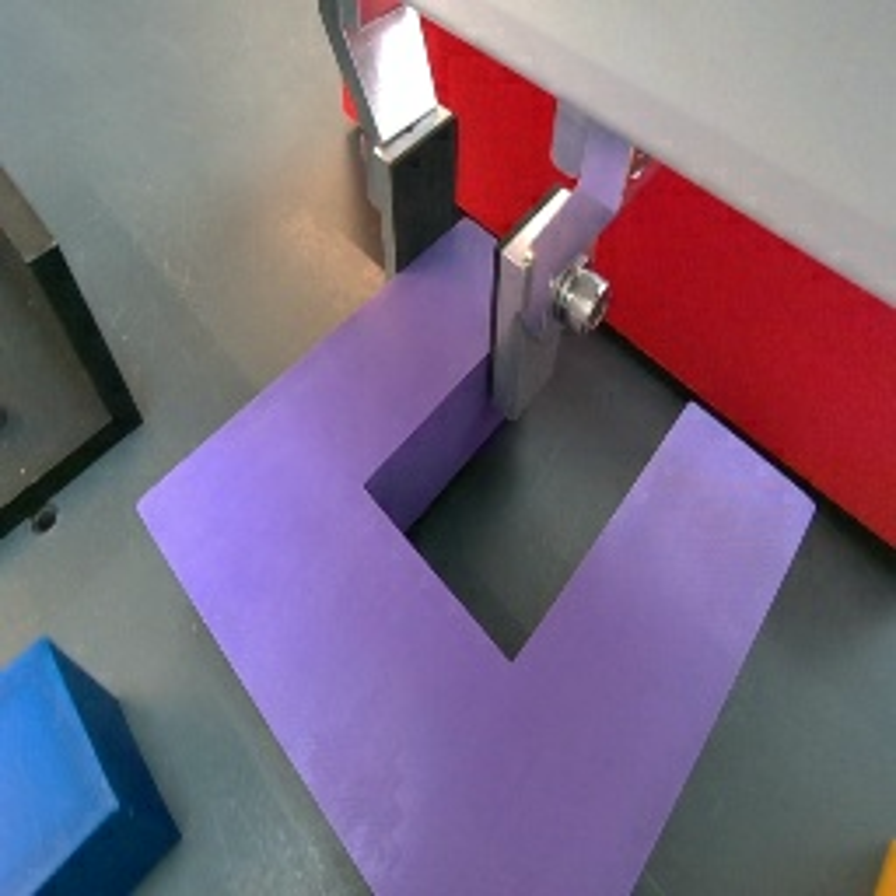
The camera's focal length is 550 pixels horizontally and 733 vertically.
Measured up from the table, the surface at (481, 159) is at 2.2 cm.
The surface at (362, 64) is 6.3 cm above the table.
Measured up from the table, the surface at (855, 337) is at 4.1 cm.
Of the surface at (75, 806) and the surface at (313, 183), the surface at (75, 806) is higher.
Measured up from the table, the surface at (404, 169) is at 4.6 cm.
